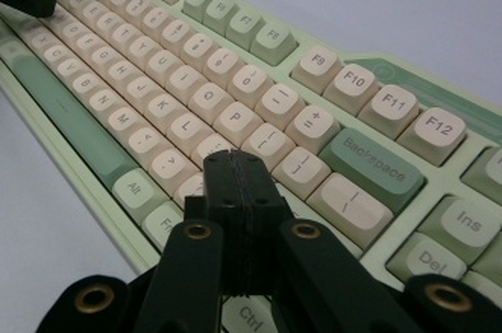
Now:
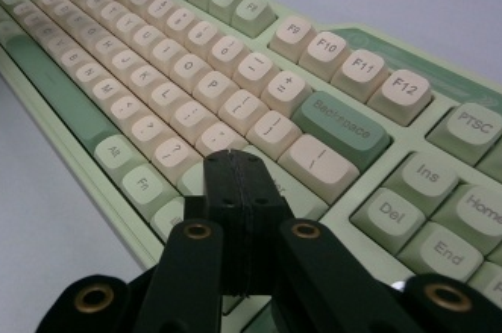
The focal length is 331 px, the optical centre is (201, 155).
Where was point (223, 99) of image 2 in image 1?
[247, 133]
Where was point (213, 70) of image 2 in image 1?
[234, 101]
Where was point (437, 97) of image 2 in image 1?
[471, 136]
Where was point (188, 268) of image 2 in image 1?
on the gripper
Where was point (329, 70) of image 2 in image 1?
[357, 104]
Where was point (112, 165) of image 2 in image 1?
[133, 204]
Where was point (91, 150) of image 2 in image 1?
[110, 186]
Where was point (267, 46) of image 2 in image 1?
[289, 75]
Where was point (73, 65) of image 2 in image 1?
[86, 92]
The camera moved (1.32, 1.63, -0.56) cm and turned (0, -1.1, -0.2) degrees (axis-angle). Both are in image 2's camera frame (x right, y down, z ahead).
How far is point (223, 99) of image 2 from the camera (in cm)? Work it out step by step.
Same point in image 1: (247, 133)
Lens distortion: small
With the camera's turn undone = (247, 133) rotated by (0, 1.1, 0.2) degrees = (254, 133)
Shift in y = 133 - 99 = 34 px
Pixels from centre = 133 - 155 = -22 px
Depth = (focal length · move down - pixels from centre · move ahead) / shift = (331 · 1.63 - (-22) · (-0.56)) / 34 = (539.53 - 12.32) / 34 = 527.21 / 34 = 15.5 cm
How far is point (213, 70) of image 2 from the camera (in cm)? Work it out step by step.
Same point in image 1: (234, 101)
Lens distortion: small
With the camera's turn undone = (234, 101) rotated by (0, 1.1, 0.2) degrees = (241, 101)
Shift in y = 101 - 70 = 31 px
Pixels from centre = 101 - 155 = -54 px
Depth = (focal length · move down - pixels from centre · move ahead) / shift = (331 · 1.63 - (-54) · (-0.56)) / 31 = (539.53 - 30.24) / 31 = 509.29 / 31 = 16.4 cm
